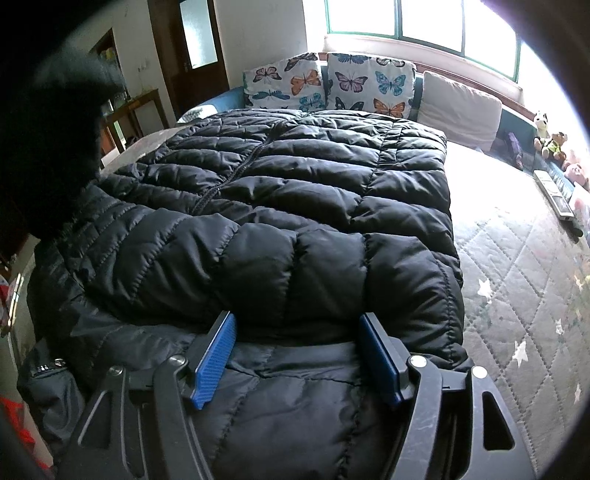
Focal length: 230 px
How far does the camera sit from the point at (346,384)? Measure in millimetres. Around 101 mm.
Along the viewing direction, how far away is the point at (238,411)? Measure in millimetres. Around 88 mm.
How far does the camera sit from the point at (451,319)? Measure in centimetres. Around 10.4 cm.
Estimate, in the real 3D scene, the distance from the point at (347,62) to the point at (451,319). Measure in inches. Around 66.5 in.
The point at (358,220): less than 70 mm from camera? No.
